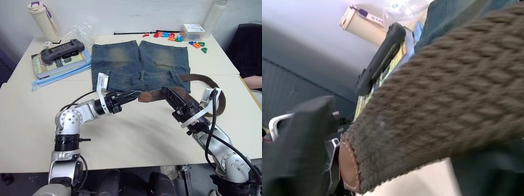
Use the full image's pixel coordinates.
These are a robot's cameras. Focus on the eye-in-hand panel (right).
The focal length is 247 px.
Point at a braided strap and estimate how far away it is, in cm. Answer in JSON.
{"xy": [461, 94], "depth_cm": 6.2}
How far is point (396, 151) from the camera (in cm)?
7.3
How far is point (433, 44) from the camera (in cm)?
7.5
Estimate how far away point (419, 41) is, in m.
0.561
